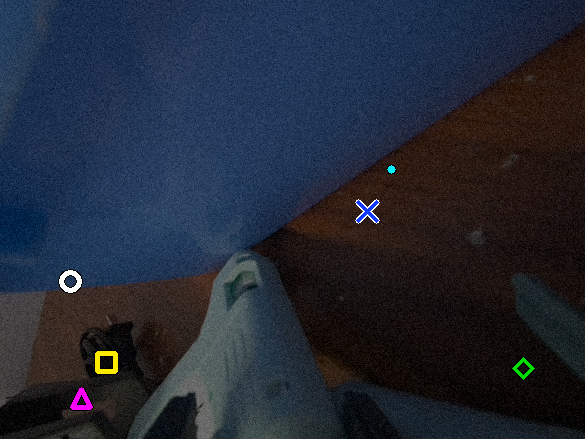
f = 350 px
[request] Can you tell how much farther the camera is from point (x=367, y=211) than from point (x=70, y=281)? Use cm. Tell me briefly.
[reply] Just about 2.5 centimeters.
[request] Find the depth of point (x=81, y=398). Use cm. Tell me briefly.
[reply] Approximately 16.6 centimeters.
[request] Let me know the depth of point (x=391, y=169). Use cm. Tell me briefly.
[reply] Depth: 13.9 centimeters.
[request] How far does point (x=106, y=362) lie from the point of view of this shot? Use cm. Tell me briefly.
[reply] I'd say 20.0 centimeters.
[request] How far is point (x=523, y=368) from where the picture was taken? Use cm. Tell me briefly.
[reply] It's about 10.4 centimeters away.
